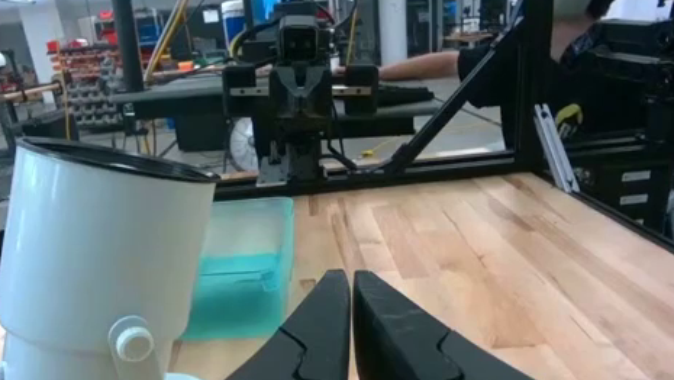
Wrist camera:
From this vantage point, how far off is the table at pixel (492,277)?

49.9 centimetres.

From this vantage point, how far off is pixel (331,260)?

55.1 centimetres.

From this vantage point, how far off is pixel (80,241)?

21.0 centimetres.

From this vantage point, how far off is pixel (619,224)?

60.9 centimetres.

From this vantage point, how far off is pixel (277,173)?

77.1 centimetres.

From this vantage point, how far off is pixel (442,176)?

79.8 centimetres.

